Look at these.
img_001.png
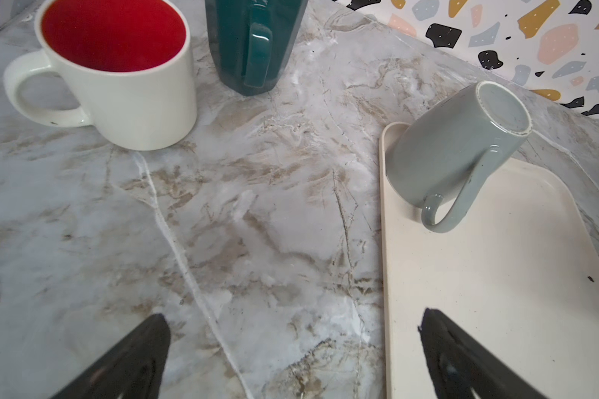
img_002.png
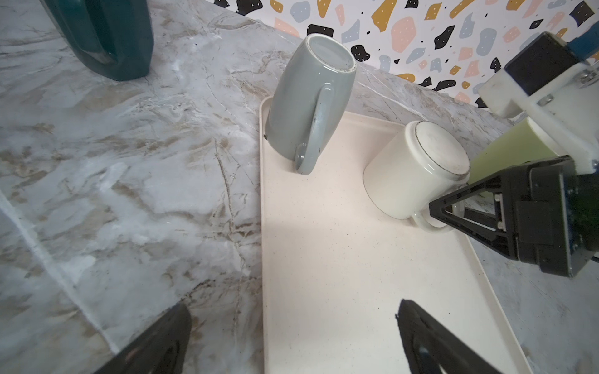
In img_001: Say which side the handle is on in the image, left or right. left
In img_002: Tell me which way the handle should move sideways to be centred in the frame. left
